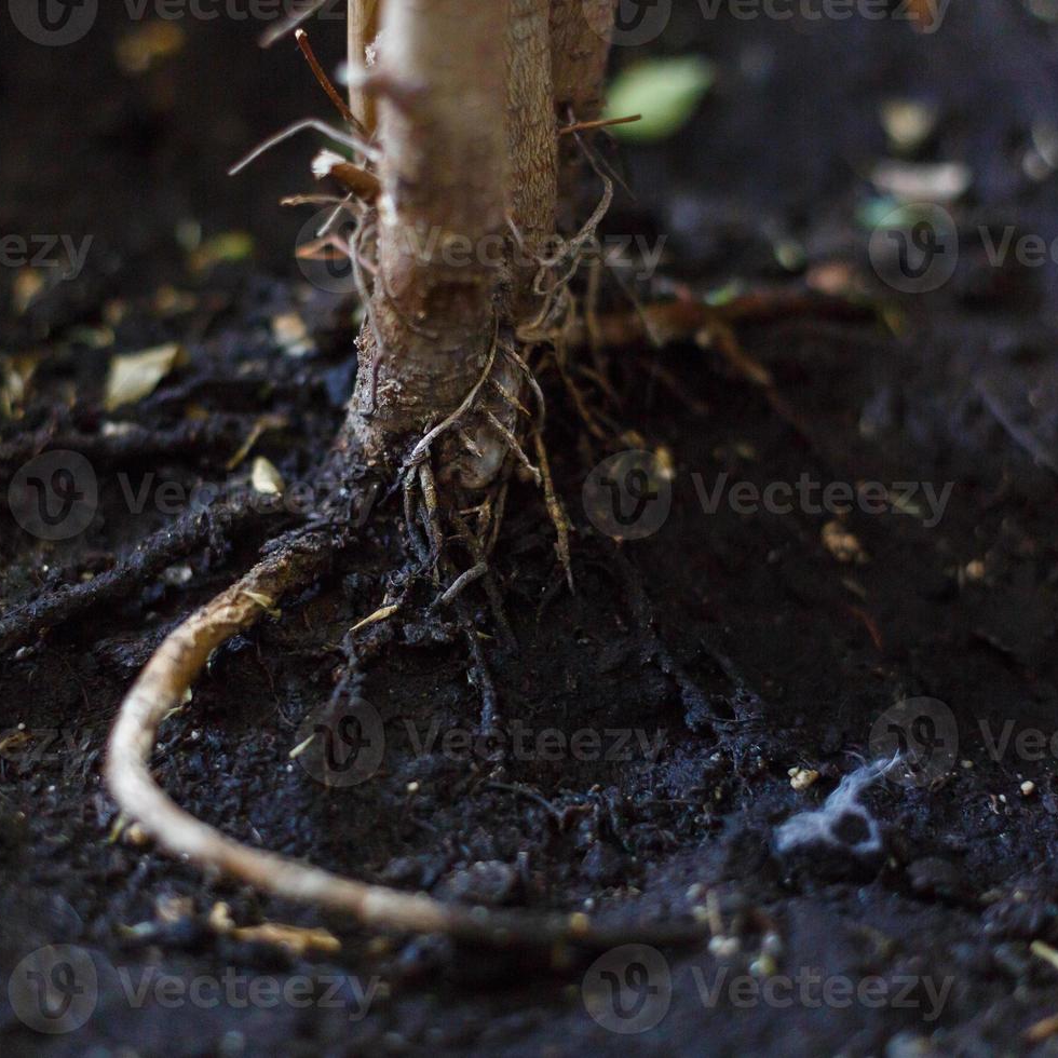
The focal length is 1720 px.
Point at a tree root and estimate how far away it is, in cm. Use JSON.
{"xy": [272, 866], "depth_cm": 36.4}
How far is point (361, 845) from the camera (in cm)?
40.5
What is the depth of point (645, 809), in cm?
42.3
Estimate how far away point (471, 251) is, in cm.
40.0
